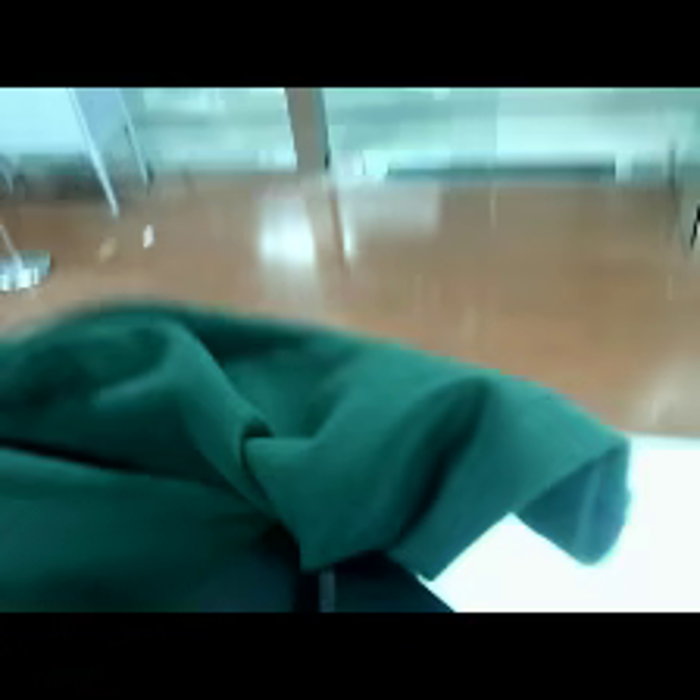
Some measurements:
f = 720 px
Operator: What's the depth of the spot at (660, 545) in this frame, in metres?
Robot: 0.720 m or so.
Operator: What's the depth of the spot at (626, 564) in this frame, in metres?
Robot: 0.711 m or so.
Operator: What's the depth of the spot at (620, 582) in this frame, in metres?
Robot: 0.698 m or so.
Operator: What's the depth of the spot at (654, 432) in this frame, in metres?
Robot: 0.881 m or so.
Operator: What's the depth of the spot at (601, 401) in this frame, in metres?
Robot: 0.935 m or so.
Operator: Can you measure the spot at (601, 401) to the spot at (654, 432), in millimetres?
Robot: I get 78 mm.
